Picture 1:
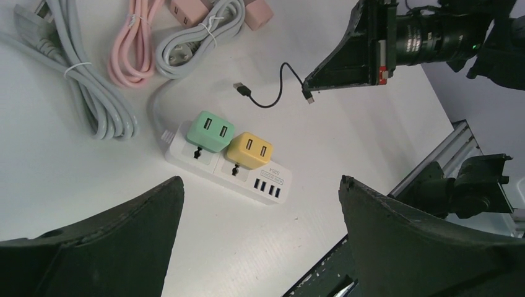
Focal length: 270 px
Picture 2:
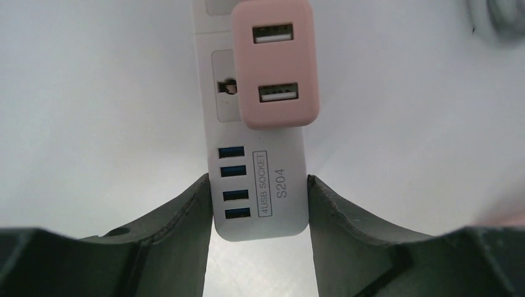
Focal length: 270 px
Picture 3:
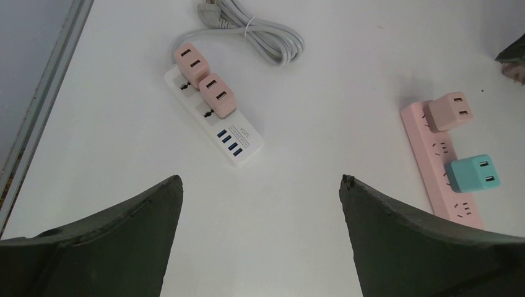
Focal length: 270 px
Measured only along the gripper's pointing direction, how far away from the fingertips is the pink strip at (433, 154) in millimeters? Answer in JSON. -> {"result_mm": 141}
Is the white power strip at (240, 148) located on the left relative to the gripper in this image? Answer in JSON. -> {"result": true}
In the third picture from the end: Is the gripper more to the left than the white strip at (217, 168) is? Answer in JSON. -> {"result": false}
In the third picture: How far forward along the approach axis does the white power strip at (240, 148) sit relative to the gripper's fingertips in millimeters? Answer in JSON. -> {"result_mm": 132}
